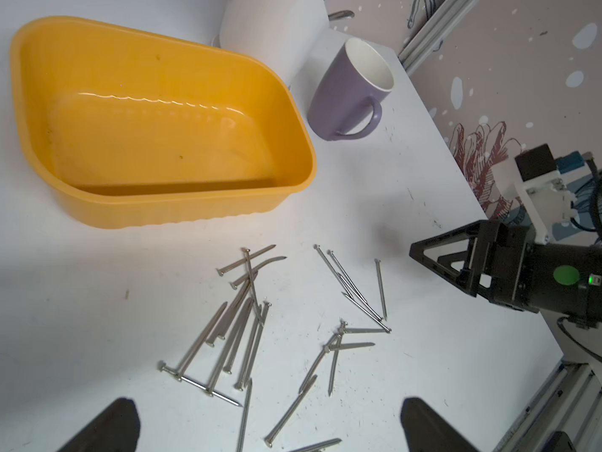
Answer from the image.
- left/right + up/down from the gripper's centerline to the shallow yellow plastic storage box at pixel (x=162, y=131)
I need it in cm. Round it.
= left 12, up 6
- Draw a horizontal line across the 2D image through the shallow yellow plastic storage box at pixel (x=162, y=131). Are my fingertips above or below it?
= below
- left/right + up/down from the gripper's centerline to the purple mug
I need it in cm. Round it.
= right 10, up 10
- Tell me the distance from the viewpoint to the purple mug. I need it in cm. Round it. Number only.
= 35
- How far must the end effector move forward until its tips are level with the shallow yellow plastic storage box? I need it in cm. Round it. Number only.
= 26
